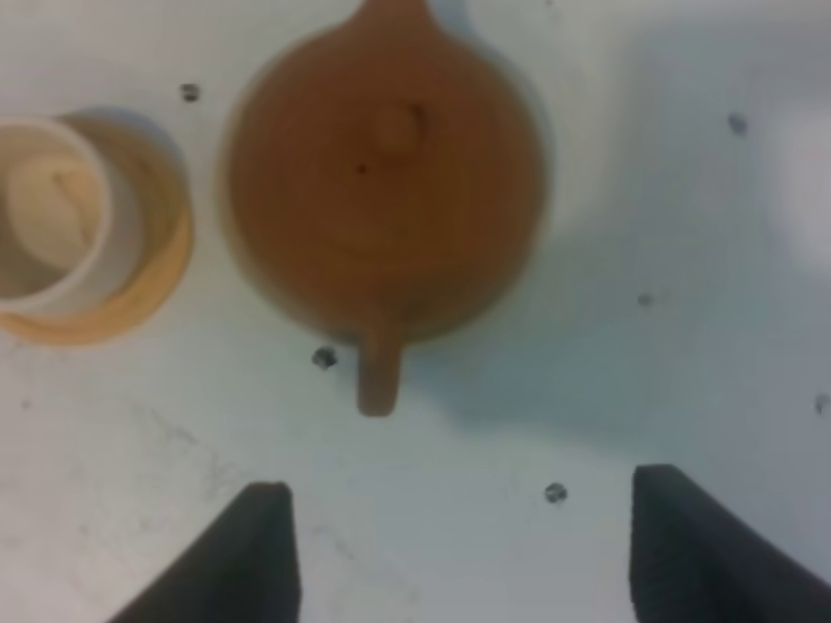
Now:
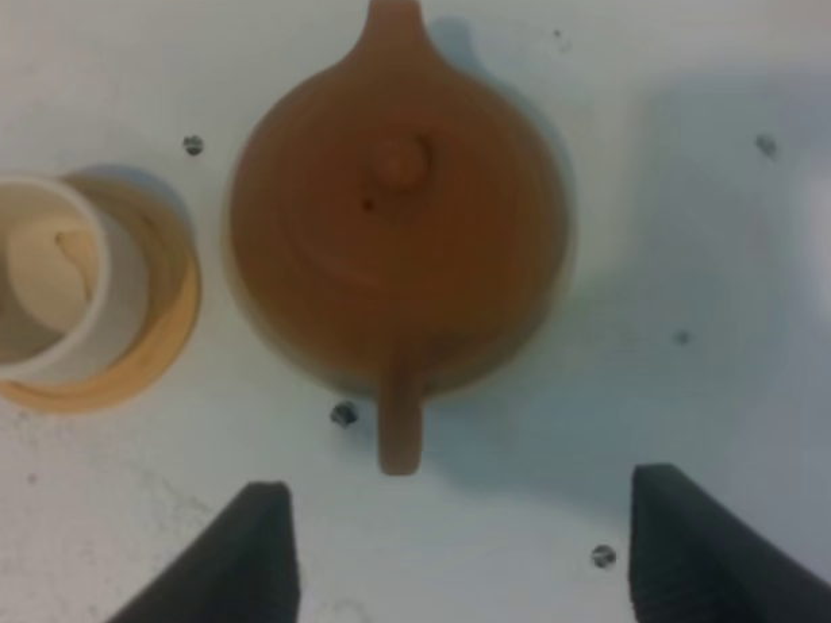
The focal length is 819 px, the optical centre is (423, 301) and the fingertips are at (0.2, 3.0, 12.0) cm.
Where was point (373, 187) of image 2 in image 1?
[368, 153]
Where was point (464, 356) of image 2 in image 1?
[446, 309]
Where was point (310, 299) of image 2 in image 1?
[305, 254]
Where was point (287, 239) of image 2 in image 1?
[287, 198]
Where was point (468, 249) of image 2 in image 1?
[457, 214]
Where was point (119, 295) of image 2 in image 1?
[115, 237]
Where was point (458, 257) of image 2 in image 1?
[447, 221]
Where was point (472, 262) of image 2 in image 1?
[459, 226]
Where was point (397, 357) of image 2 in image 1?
[384, 311]
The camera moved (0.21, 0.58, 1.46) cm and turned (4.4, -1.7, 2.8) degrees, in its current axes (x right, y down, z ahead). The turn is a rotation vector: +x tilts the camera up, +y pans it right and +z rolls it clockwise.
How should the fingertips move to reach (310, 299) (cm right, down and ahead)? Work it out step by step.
In image 1: (305, 254)
Lens distortion: small
Corrected for the turn = (305, 254) rotated by (-4.4, 1.7, -2.8) degrees = (329, 322)
Disparity in y = 322 - 299 = 23 px
Pixels from centre = 322 - 301 = 21 px
Depth = (focal length * move down - pixels from centre * move ahead) / disparity = (819 * 0.58 - 21 * 1.46) / 23 = (475.02 - 30.66) / 23 = 444.36 / 23 = 19.3 cm
Right of the camera = (x - centre x) * depth / focal length = (310 - 423) * 19.3 / 819 = -2.7 cm
Down from the camera = (y - centre y) * depth / focal length = (299 - 301) * 19.3 / 819 = 0.0 cm
Offset = (right, down, depth) - fingertips = (-2.7, 0.0, 19.3) - (0.2, 3.0, 12.0) = (-2.9, -3.0, 7.3) cm
Is that point where the fingertips would close? no
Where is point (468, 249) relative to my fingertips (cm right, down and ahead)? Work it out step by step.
In image 1: (457, 214)
Lens distortion: small
Corrected for the turn = (457, 214) rotated by (-4.4, 1.7, -2.8) degrees = (478, 275)
Disparity in y = 275 - 249 = 26 px
Pixels from centre = 275 - 301 = -26 px
Depth = (focal length * move down - pixels from centre * move ahead) / disparity = (819 * 0.58 - (-26) * 1.46) / 26 = (475.02 - (-37.96)) / 26 = 512.98 / 26 = 19.7 cm
Right of the camera = (x - centre x) * depth / focal length = (468 - 423) * 19.7 / 819 = 1.1 cm
Down from the camera = (y - centre y) * depth / focal length = (249 - 301) * 19.7 / 819 = -1.3 cm
Offset = (right, down, depth) - fingertips = (1.1, -1.3, 19.7) - (0.2, 3.0, 12.0) = (0.9, -4.3, 7.7) cm
Is that point where the fingertips would close? no
